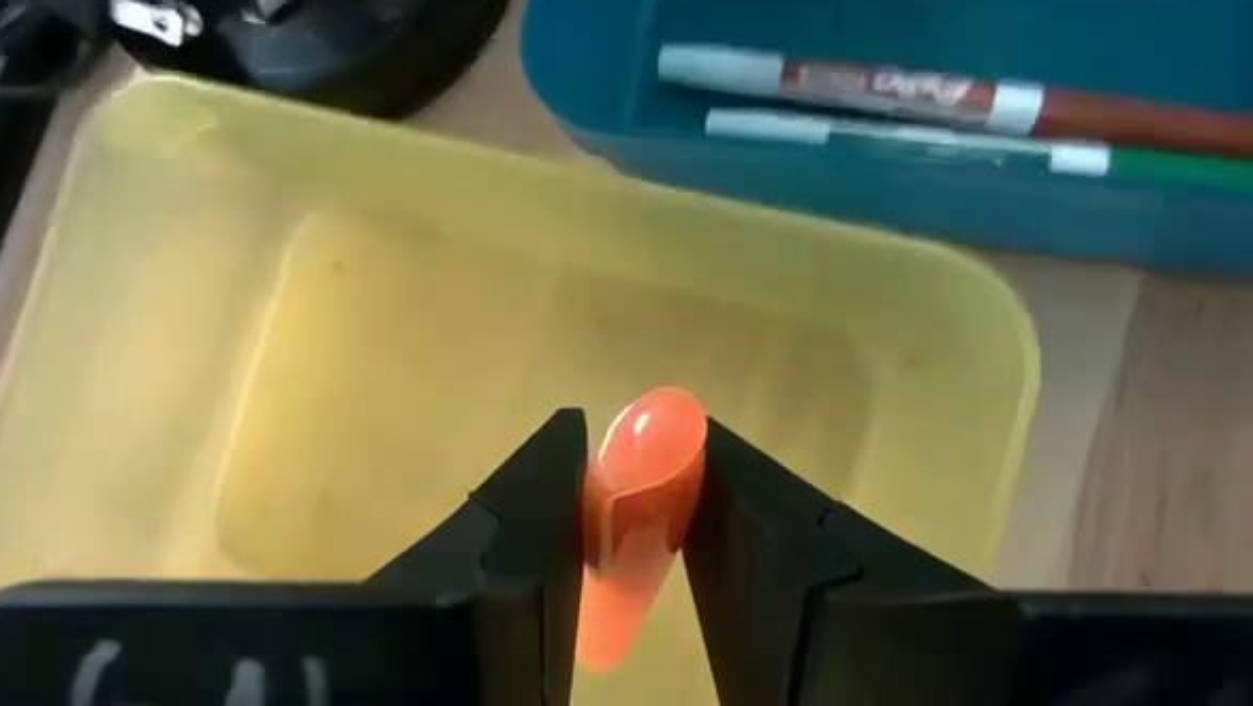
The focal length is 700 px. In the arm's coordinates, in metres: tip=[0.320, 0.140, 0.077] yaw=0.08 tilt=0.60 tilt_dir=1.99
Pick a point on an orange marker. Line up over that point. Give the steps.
Orange marker: at (631, 512)
Going straight down, the gripper lands at: (641, 447)
Error right in the image ≈ 0.002 m
Error up in the image ≈ -0.008 m
Image right, in the arm's axes = (cos(yaw), sin(yaw)) = (cos(0.08), sin(0.08)) = (0.997, 0.080)
Image up, in the arm's axes = (-sin(yaw), cos(yaw)) = (-0.080, 0.997)
Move = error right · image right + error up · image up = 0.002 · (0.997, 0.080) + (-0.008) · (-0.080, 0.997) = (0.003, -0.008) m
Target = tip + move = (0.320, 0.140) + (0.003, -0.008) = (0.323, 0.132) m
Length of the move = √(0.003² + (-0.008)²) = 0.009 m
Lined up before moving (within 0.02 m)? 0.009 < 0.02, so yes
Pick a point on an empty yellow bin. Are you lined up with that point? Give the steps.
Empty yellow bin: at (148, 366)
Going straight down, the gripper lands at: (641, 447)
Error right in the image ≈ -0.136 m
Error up in the image ≈ 0.024 m
Image right, in the arm's axes = (cos(yaw), sin(yaw)) = (cos(0.08), sin(0.08)) = (0.997, 0.080)
Image up, in the arm's axes = (-sin(yaw), cos(yaw)) = (-0.080, 0.997)
Move = error right · image right + error up · image up = -0.136 · (0.997, 0.080) + 0.024 · (-0.080, 0.997) = (-0.138, 0.013) m
Target = tip + move = (0.320, 0.140) + (-0.138, 0.013) = (0.182, 0.153) m
Length of the move = √((-0.138)² + 0.013²) = 0.139 m
Lined up (within 0.02 m)? 0.139 ≥ 0.02, so no
